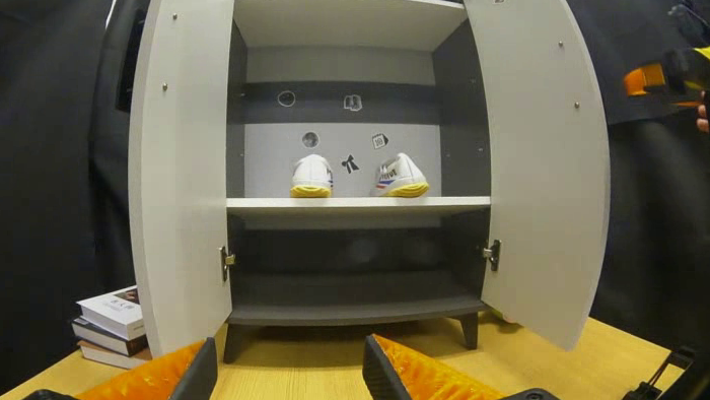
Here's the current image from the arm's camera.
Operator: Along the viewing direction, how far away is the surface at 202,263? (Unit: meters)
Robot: 0.34 m
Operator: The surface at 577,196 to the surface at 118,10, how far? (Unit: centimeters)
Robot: 123 cm
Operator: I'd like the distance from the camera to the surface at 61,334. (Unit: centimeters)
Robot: 52 cm
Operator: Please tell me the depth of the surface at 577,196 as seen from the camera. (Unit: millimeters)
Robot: 319 mm
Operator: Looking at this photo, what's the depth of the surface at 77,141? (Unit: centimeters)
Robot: 61 cm
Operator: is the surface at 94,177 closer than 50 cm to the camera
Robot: no
